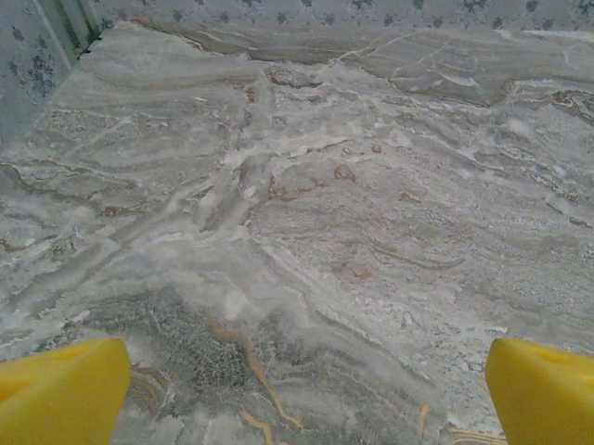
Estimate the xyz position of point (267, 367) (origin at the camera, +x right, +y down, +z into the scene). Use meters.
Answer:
(-0.015, 0.063, 0.158)

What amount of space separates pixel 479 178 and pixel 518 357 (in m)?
0.175

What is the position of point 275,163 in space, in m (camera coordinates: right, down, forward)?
(-0.017, -0.039, 0.241)

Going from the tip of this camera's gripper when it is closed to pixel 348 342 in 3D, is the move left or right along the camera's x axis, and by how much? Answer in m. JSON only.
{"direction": "right", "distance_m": 0.020}

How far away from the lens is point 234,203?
219 millimetres

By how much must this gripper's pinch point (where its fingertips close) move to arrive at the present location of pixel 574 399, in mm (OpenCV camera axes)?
(47, -3, -28)

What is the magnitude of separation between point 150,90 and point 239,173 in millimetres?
132

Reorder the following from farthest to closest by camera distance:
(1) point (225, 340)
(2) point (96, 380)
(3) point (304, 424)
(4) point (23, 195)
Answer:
(4) point (23, 195) > (1) point (225, 340) > (3) point (304, 424) > (2) point (96, 380)

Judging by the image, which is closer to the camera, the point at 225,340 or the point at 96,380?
the point at 96,380

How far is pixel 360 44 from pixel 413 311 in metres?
0.277

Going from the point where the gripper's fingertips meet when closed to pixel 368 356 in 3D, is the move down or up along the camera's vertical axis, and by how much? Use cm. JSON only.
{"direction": "down", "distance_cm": 2.4}

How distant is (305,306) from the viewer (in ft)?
0.579

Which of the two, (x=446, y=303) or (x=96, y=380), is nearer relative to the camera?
(x=96, y=380)

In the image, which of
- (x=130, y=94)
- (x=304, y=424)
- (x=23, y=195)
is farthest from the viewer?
(x=130, y=94)

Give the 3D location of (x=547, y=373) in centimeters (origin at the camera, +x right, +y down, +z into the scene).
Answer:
(4.9, 3.0, 7.1)

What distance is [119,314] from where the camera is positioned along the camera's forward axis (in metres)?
0.174

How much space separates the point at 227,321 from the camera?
0.172 meters

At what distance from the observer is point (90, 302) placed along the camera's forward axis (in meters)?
0.178

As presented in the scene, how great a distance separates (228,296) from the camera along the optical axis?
0.180 metres

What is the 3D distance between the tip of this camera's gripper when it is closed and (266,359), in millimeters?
74

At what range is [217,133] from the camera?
10.32 inches

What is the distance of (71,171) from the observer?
0.780 ft

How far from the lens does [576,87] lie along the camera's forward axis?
0.983 ft

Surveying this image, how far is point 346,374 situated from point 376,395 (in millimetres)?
15

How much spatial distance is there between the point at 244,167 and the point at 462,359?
166 mm

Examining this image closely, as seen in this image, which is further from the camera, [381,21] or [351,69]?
[381,21]

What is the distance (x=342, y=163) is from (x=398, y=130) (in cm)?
5.6
